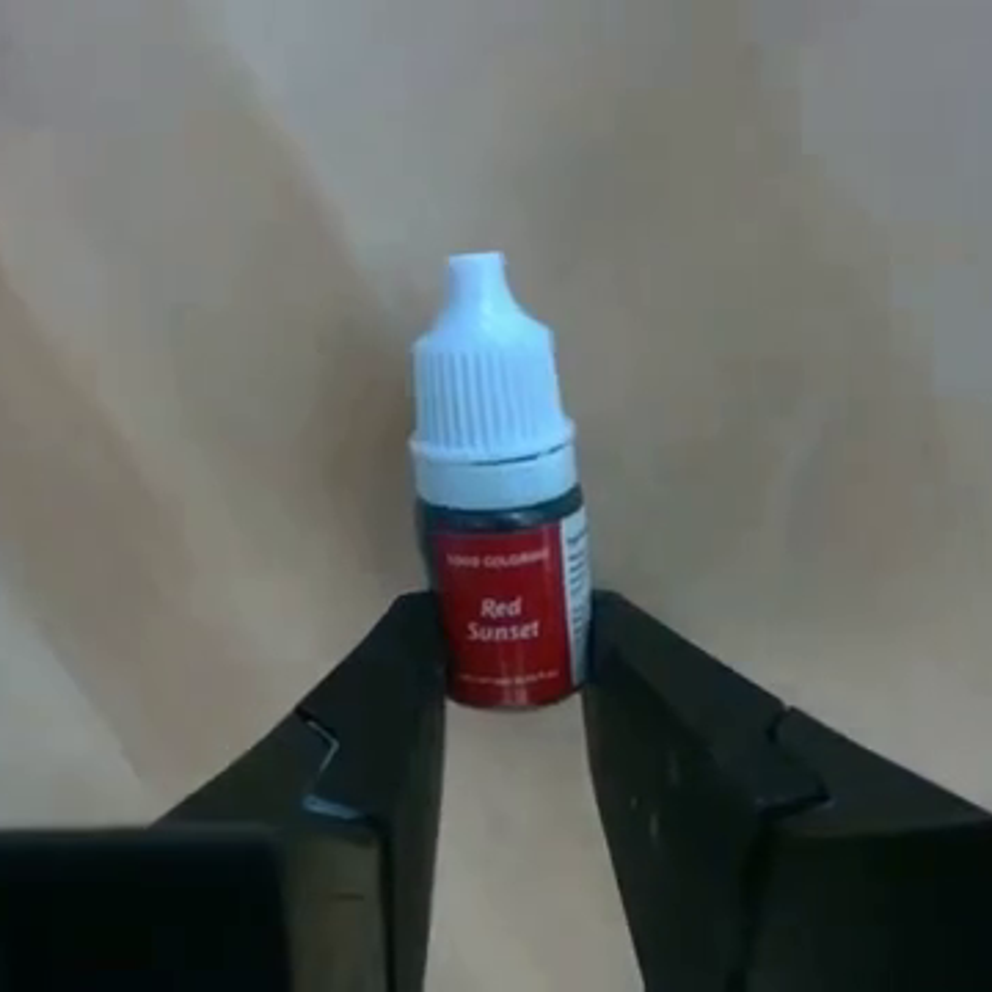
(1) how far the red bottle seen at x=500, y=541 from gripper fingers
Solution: 0.024 m
